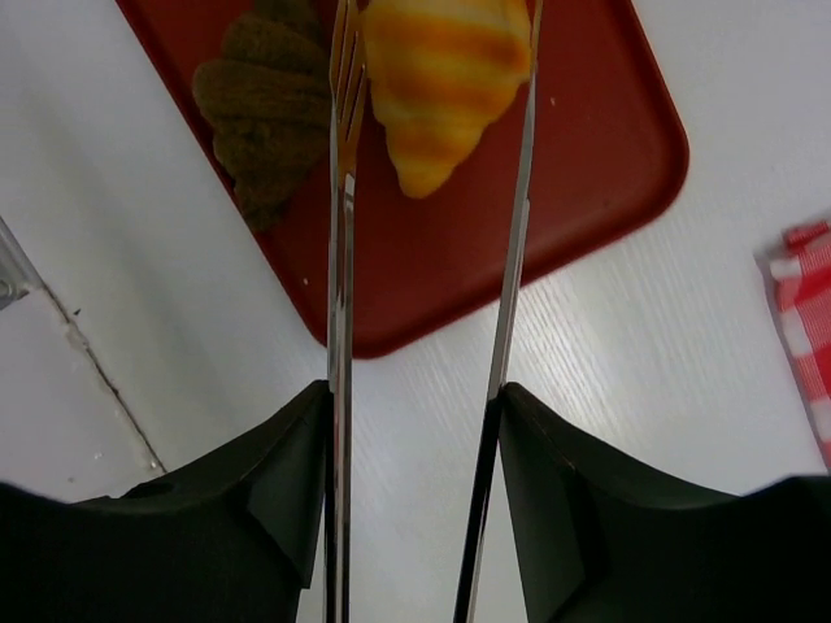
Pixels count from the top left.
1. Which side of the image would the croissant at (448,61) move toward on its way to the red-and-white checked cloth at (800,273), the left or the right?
right
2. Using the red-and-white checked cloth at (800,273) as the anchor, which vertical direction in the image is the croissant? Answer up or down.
up
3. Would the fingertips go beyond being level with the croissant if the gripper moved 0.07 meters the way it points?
no
